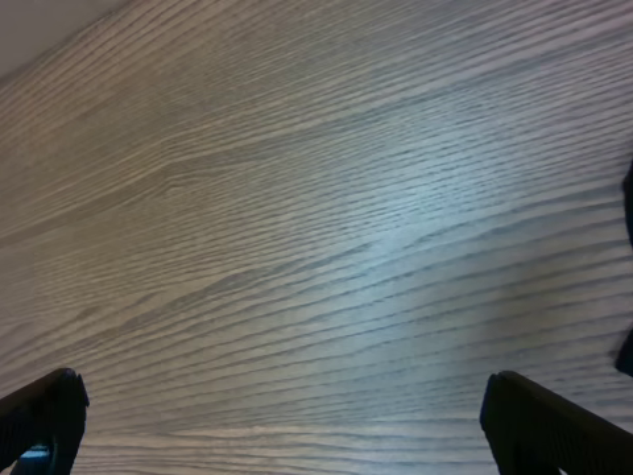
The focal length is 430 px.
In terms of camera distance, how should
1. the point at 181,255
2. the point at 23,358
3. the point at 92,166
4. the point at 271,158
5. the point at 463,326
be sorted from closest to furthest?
the point at 463,326, the point at 271,158, the point at 181,255, the point at 92,166, the point at 23,358

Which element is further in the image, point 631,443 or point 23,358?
point 23,358

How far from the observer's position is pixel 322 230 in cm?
31.1

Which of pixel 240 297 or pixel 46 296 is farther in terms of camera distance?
pixel 46 296

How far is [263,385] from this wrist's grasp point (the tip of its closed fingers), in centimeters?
25.0

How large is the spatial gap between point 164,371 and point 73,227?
0.16 meters

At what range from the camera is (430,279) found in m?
0.29

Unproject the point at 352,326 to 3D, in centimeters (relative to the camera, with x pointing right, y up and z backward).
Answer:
(2.5, -6.3, -30.5)

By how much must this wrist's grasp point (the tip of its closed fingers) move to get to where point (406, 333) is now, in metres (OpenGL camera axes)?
(0.068, -0.030, -0.199)

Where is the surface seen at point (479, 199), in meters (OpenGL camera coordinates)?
(0.102, 0.024, -0.278)

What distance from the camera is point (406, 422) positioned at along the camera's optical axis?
29.4 cm

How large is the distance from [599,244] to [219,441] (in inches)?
11.89

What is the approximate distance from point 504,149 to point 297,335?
0.616 ft

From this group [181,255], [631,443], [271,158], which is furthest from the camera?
[181,255]

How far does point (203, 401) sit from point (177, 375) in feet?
0.10

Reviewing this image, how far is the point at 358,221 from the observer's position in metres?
0.30

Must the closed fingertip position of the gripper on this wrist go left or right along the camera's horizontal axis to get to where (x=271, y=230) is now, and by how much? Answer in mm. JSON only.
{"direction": "left", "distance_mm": 28}

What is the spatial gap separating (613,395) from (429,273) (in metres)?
0.12

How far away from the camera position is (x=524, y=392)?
0.08m

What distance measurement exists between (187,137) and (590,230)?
0.29m

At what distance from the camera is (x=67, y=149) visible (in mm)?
391

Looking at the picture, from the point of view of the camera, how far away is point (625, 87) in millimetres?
253

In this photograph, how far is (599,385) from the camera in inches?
10.18

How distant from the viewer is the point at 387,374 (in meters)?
0.30

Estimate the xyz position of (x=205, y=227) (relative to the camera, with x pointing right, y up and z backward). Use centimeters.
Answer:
(-9.1, 0.8, -34.3)

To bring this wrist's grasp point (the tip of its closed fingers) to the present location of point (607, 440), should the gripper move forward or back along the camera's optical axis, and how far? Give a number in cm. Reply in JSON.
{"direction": "back", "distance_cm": 2.9}

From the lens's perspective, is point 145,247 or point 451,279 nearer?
point 451,279
